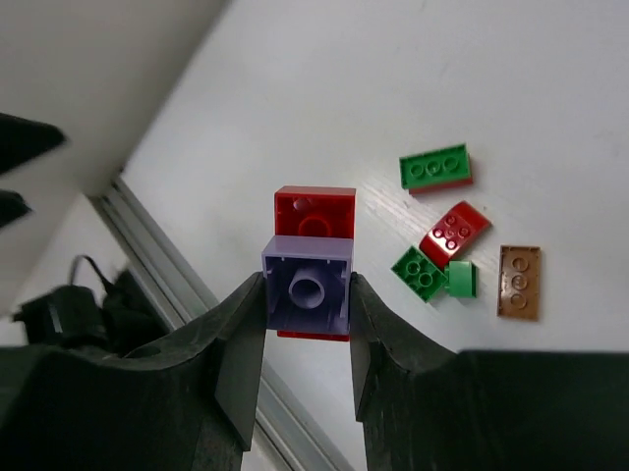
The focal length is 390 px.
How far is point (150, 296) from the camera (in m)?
0.54
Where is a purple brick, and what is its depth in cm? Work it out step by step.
Position in the image: (307, 269)
Edges: (303, 331), (308, 236)
Size in the image = sqrt((308 - 303)**2 + (331 - 236)**2) = 95 px
Physical size ~ 3.5 cm
Depth = focal length * physical size / size in the image = 390 * 3.5 / 95 = 14.4 cm
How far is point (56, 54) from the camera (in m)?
0.53
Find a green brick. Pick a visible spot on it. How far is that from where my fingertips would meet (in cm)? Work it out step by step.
Where the fingertips would meet: at (308, 282), depth ~ 14.9 cm
Green brick: at (416, 270), depth ~ 37.0 cm
Ahead = object depth - fingertip depth = 37.0 - 14.9 = 22.1 cm
Right of the fingertips ~ 9.5 cm
Down from the fingertips ~ 1.7 cm
Distance = sqrt(ahead**2 + right**2 + down**2) = sqrt(22.1**2 + 9.5**2 + 1.7**2) = 24.1 cm
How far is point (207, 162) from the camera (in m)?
0.55
